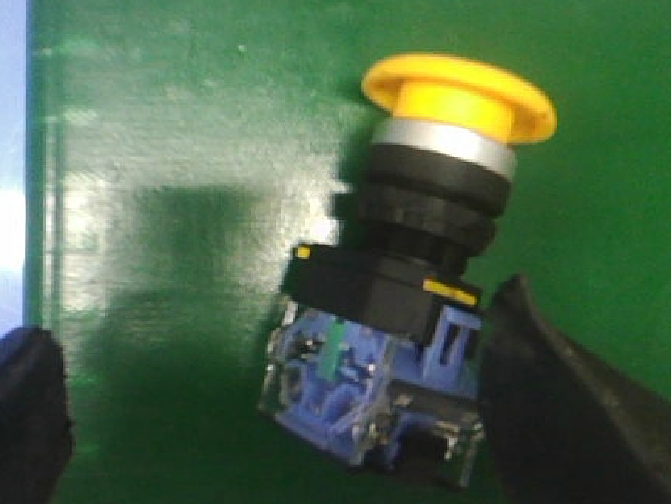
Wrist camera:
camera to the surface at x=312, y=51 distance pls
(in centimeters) ~16.6 cm.
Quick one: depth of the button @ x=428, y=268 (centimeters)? ~14.2 cm.
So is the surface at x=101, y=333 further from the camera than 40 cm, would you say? No.
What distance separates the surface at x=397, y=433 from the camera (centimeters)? ~14.3 cm.
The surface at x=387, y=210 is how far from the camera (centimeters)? ~14.4 cm.
